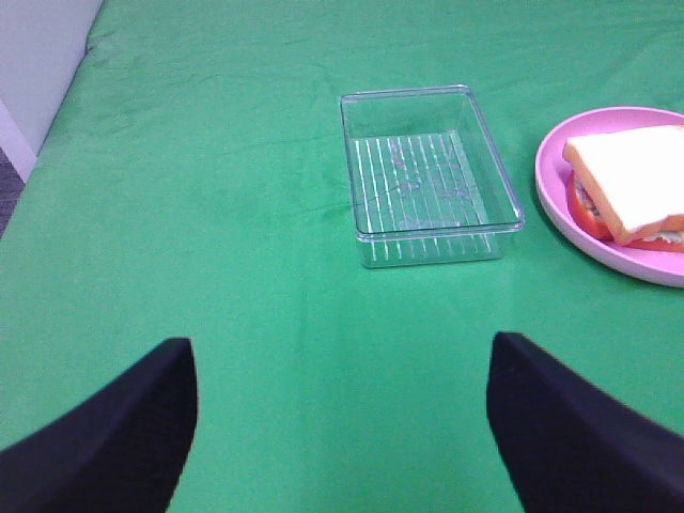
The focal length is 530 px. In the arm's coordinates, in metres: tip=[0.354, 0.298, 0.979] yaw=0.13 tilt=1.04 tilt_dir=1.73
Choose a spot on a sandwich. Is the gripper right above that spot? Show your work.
Sandwich: pixel (633, 192)
Spot straight below the gripper: below the picture
Gap right in the picture ≈ 0.234 m
Gap up in the picture ≈ 0.244 m
Picture right, in the arm's axes = (cos(yaw), sin(yaw)) = (cos(0.13), sin(0.13)) = (0.992, 0.130)
Picture up, in the arm's axes = (-sin(yaw), cos(yaw)) = (-0.130, 0.992)
Move = gap right × picture right + gap up × picture up = 0.234 × (0.992, 0.130) + 0.244 × (-0.130, 0.992) = (0.200, 0.272) m
Target = tip + move = (0.354, 0.298) + (0.200, 0.272) = (0.554, 0.570) m
Distance to move = √(0.200² + 0.272²) = 0.338 m
Lined up (within 0.02 m)? 0.338 ≥ 0.02, so no
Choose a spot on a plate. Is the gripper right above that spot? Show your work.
Plate: pixel (561, 197)
Spot straight below the gripper: below the picture
Gap right in the picture ≈ 0.200 m
Gap up in the picture ≈ 0.278 m
Picture right, in the arm's axes = (cos(yaw), sin(yaw)) = (cos(0.13), sin(0.13)) = (0.992, 0.130)
Picture up, in the arm's axes = (-sin(yaw), cos(yaw)) = (-0.130, 0.992)
Move = gap right × picture right + gap up × picture up = 0.200 × (0.992, 0.130) + 0.278 × (-0.130, 0.992) = (0.162, 0.302) m
Target = tip + move = (0.354, 0.298) + (0.162, 0.302) = (0.516, 0.600) m
Distance to move = √(0.162² + 0.302²) = 0.343 m
Lined up (within 0.02 m)? 0.343 ≥ 0.02, so no
